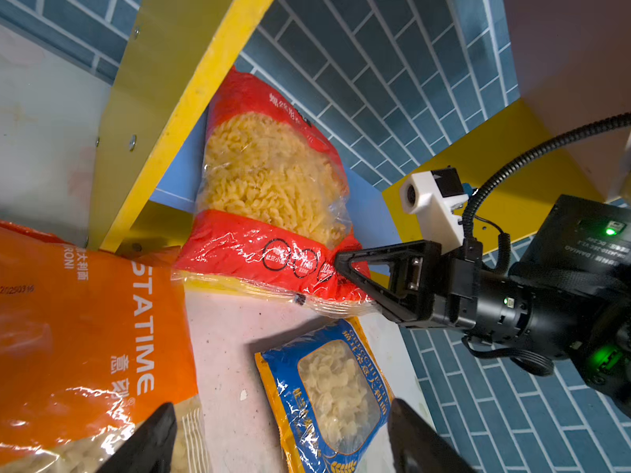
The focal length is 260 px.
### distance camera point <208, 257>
Approximately 6.6 inches.

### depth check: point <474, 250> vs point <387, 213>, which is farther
Point <387, 213>.

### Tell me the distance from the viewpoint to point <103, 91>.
Approximately 13.2 inches.

